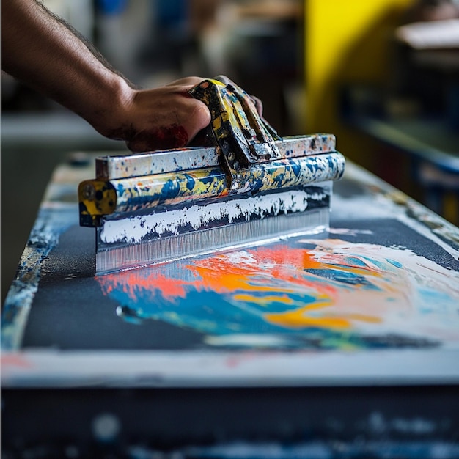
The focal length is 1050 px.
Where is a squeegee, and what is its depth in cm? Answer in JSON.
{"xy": [210, 189], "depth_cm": 107.5}
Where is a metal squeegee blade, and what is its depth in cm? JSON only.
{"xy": [210, 228], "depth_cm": 110.2}
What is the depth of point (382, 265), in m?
1.062
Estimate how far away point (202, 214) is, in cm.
109.3
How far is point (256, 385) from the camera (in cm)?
84.4
